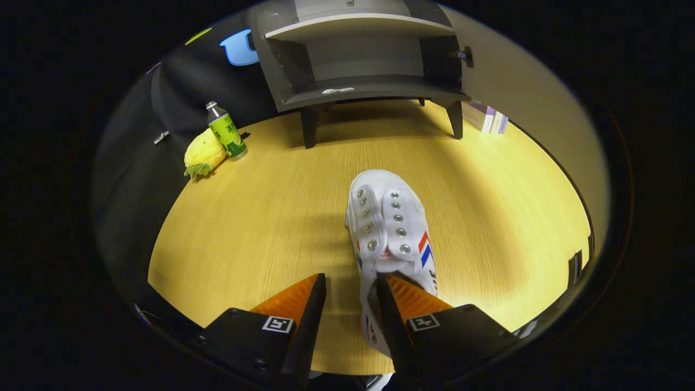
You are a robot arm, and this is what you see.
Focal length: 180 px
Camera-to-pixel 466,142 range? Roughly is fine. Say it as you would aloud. three hundred forty-four millimetres
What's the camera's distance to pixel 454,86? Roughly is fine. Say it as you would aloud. two hundred sixty-six millimetres
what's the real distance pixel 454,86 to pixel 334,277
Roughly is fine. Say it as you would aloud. four hundred eighty-four millimetres
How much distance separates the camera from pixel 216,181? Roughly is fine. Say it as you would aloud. three hundred seventy-six millimetres
